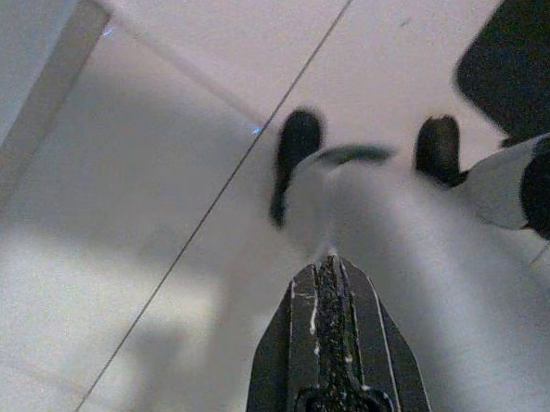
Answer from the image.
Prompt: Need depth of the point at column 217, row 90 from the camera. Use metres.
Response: around 0.561 m

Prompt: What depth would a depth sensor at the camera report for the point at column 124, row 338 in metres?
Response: around 0.635 m

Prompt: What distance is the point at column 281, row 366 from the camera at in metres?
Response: around 0.073 m

